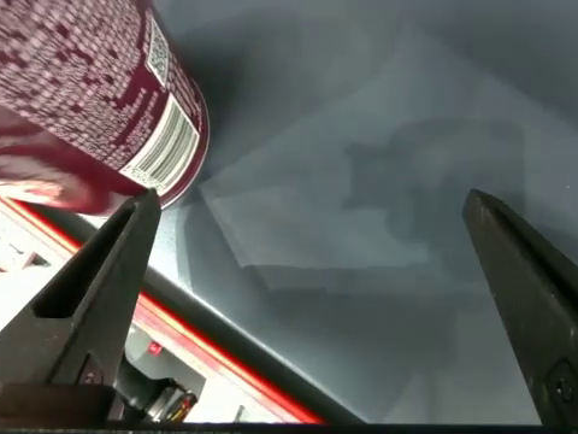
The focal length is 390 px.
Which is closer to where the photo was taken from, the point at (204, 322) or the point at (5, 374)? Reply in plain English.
Between the point at (204, 322) and the point at (5, 374), the one more in the foreground is the point at (5, 374).
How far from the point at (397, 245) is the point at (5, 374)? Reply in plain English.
Taking depth into account, the point at (5, 374) and the point at (397, 245) are 119 mm apart.
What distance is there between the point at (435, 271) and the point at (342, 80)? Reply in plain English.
The distance from the point at (435, 271) to the point at (342, 80) is 80 mm.
